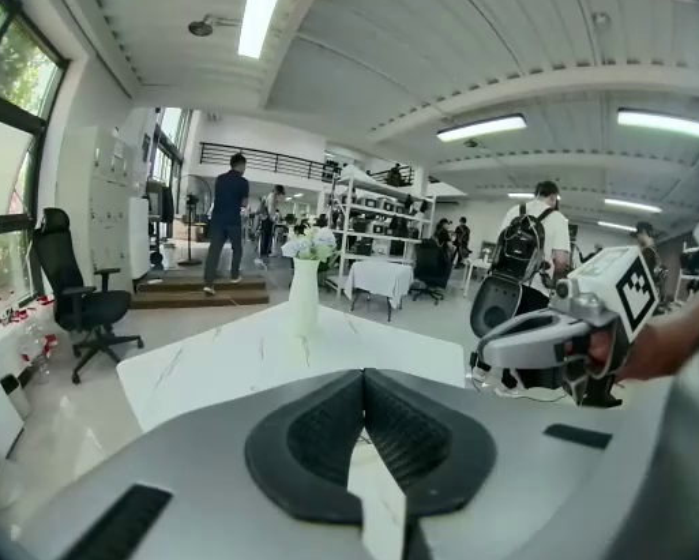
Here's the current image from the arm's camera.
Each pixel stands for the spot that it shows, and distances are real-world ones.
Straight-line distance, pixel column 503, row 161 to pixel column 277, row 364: 4.8 meters.
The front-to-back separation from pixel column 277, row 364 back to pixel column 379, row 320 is 2.0 meters.
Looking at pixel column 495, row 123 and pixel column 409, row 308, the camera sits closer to pixel column 495, row 123.
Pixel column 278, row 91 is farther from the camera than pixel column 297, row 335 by 1.5 meters.
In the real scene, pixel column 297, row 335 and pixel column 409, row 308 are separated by 2.6 meters, point to point.
